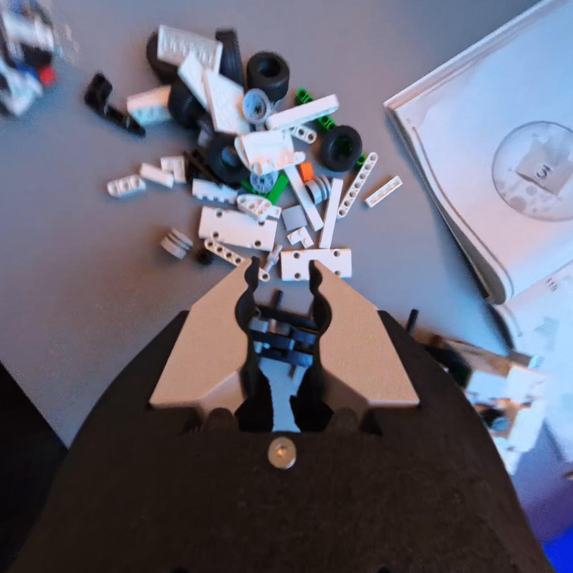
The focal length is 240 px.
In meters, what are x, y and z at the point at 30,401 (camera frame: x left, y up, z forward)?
(0.203, -0.091, 0.191)

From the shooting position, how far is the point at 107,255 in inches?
7.15

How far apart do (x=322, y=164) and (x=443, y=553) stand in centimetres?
20.6

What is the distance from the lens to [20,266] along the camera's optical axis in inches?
6.94

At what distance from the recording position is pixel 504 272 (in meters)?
0.188

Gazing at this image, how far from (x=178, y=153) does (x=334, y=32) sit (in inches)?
5.88

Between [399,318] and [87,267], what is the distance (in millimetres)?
253

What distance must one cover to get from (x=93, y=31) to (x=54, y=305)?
19.6 centimetres

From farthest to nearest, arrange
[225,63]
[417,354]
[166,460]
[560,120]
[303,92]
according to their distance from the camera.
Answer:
[560,120] → [303,92] → [225,63] → [417,354] → [166,460]

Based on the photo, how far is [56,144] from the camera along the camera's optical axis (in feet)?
0.561

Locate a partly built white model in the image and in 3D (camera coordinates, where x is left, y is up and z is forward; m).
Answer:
(496, 387), at (-0.132, -0.064, 0.152)

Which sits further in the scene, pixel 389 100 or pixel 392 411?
pixel 389 100

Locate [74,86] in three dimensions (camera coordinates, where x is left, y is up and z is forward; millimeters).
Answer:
(149, 140, 169)

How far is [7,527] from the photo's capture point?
18.1cm

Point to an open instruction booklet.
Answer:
(496,155)

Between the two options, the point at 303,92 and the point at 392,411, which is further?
the point at 303,92

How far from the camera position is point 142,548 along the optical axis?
0.038 m

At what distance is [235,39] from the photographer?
15.0 cm

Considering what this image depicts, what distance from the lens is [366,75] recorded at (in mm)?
187
